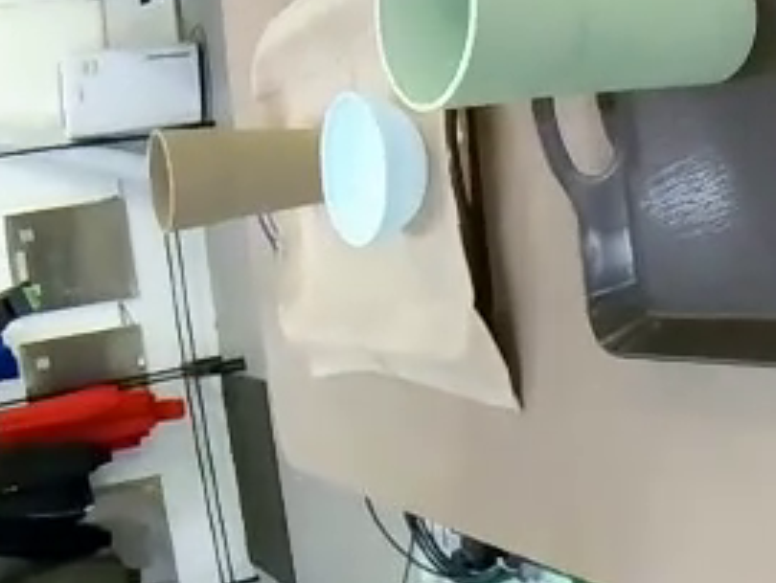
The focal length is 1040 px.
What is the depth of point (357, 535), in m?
3.571
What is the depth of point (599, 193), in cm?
57.0
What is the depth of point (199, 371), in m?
4.403
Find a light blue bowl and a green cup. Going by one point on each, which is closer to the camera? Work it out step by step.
Light blue bowl: at (375, 156), depth ~ 71.0 cm
Green cup: at (501, 7), depth ~ 37.3 cm
Compare the depths: 37.3 < 71.0
Closer: green cup
